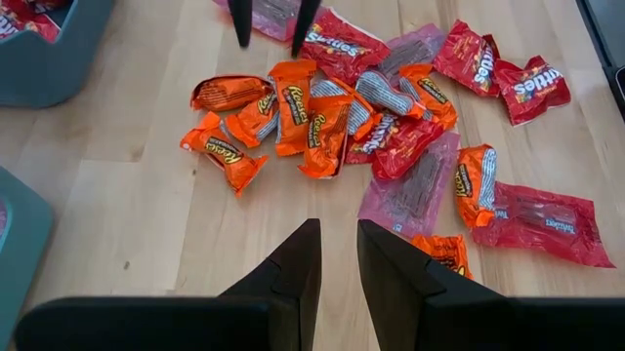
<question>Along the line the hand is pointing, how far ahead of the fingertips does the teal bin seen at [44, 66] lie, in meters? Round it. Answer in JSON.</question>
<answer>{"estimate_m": 0.15}</answer>
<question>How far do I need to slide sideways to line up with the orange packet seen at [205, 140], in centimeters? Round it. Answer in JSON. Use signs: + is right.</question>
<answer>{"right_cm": -10}</answer>
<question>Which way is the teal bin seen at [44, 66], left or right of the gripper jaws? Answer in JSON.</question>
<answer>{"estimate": "left"}</answer>
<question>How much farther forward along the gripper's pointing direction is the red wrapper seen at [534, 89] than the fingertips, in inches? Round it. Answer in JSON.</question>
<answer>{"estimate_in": 9}</answer>
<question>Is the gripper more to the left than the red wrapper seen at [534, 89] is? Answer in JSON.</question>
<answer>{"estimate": true}</answer>
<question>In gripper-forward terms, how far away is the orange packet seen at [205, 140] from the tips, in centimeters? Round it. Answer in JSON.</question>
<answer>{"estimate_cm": 15}</answer>
